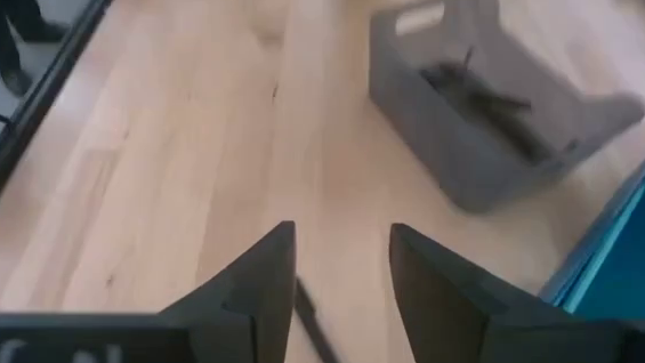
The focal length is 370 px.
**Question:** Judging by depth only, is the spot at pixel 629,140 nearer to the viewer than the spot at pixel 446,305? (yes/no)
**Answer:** no

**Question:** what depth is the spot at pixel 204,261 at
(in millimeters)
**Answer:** 280 millimetres

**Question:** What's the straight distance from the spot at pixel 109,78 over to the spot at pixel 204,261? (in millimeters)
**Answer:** 253 millimetres

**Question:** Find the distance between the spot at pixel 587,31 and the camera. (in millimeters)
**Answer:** 465 millimetres

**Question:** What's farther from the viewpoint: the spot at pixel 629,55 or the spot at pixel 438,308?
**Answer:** the spot at pixel 629,55

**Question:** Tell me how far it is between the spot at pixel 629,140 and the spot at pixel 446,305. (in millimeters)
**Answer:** 404 millimetres

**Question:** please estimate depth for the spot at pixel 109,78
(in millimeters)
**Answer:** 395 millimetres

